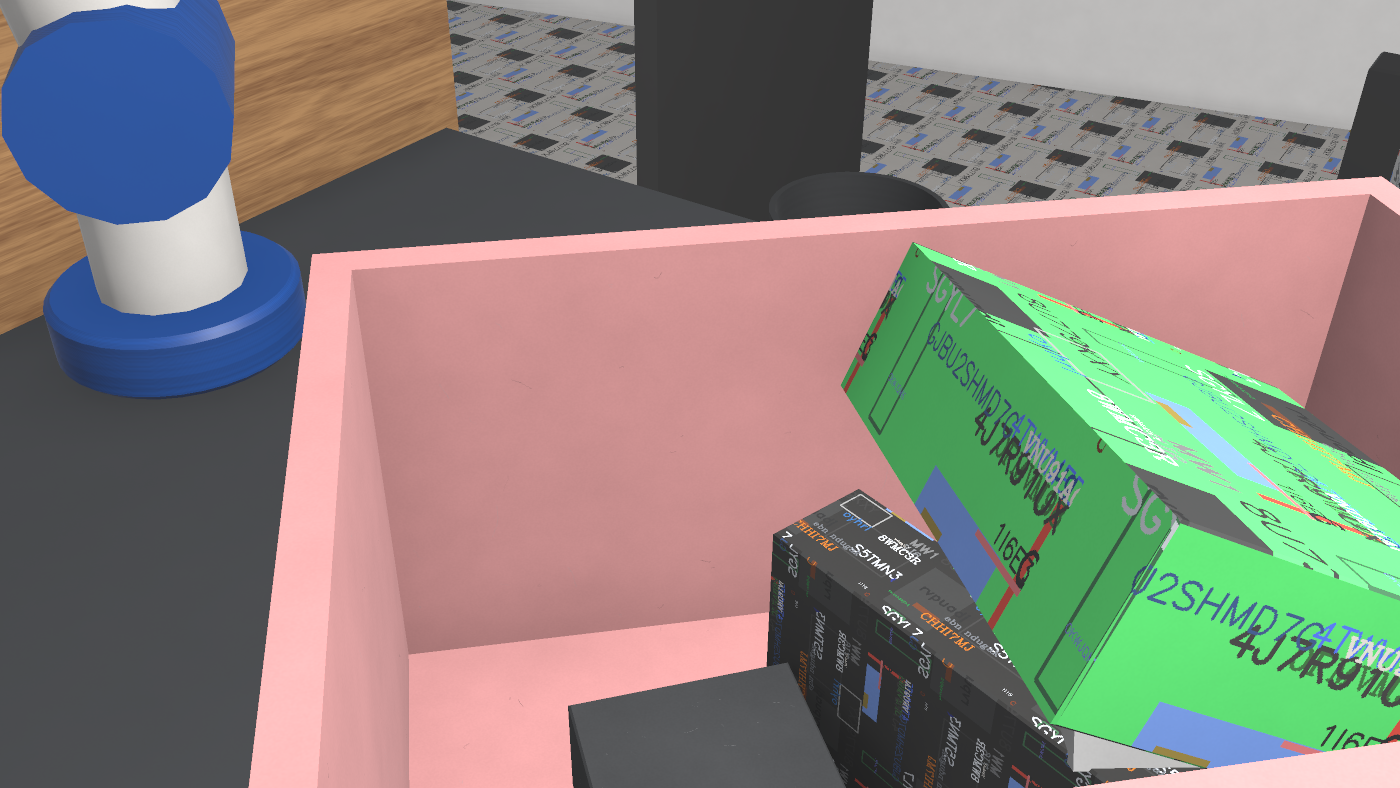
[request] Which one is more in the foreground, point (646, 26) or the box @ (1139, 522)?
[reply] box @ (1139, 522)
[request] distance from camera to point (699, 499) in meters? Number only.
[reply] 0.51
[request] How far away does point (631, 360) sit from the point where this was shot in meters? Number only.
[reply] 0.47
